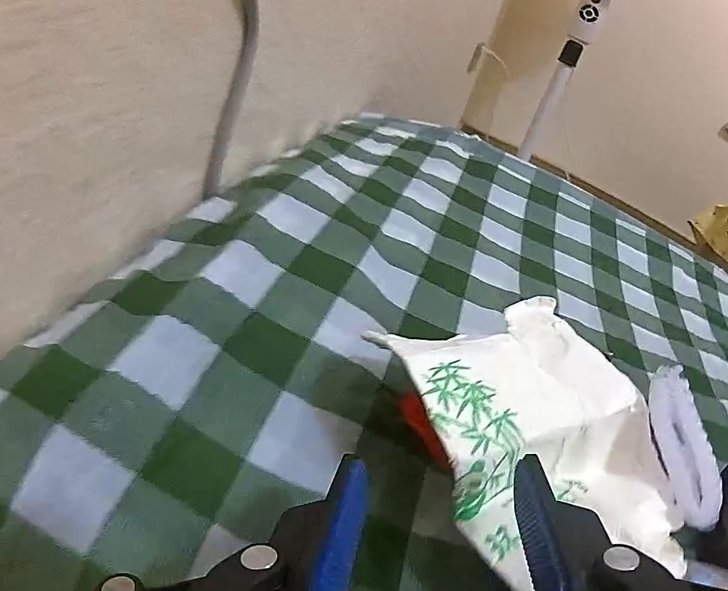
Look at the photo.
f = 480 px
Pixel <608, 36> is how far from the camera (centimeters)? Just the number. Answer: 109.8
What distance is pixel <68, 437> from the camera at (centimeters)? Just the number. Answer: 12.2
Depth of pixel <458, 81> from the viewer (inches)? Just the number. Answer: 40.5
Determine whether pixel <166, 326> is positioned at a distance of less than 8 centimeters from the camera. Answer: No
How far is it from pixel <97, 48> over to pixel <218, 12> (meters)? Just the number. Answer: 0.077
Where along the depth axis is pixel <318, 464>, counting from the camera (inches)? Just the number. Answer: 6.1
